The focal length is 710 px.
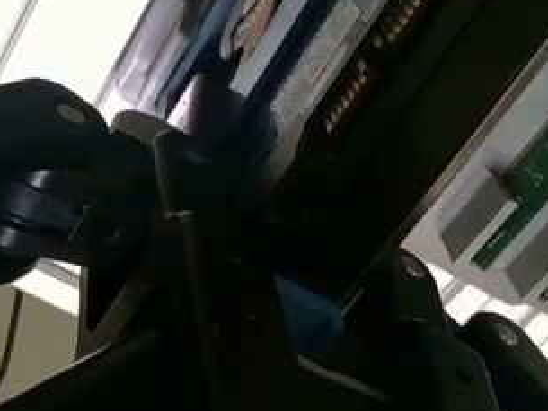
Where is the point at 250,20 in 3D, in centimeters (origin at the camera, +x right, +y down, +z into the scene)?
(-0.6, -4.5, 17.0)

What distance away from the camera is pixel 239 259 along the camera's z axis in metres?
0.095

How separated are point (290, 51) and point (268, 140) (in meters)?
0.021

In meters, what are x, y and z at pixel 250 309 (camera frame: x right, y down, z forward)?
(-0.003, 0.013, 0.086)

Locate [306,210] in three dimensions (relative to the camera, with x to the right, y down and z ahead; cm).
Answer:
(0.5, 0.1, 11.4)

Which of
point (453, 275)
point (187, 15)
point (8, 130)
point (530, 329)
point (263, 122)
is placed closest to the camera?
point (8, 130)

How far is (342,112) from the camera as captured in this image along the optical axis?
0.358ft

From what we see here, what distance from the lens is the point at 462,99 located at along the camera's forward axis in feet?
0.340

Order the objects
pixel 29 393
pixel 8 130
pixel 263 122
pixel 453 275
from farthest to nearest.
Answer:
1. pixel 453 275
2. pixel 263 122
3. pixel 8 130
4. pixel 29 393

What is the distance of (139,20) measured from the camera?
0.834 ft

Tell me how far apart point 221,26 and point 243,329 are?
0.129 m

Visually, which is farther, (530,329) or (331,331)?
(530,329)

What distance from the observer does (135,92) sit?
26.5cm

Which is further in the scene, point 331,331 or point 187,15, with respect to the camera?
point 187,15

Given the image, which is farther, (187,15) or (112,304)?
(187,15)

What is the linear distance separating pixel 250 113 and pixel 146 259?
0.155 ft

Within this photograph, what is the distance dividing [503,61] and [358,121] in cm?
2.2

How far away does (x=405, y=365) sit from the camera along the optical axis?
100mm

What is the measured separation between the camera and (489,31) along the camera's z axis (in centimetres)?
10.0

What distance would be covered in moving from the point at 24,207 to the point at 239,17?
10.0cm

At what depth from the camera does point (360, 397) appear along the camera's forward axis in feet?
0.301

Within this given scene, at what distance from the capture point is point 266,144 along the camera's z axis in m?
0.124

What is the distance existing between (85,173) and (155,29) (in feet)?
0.532
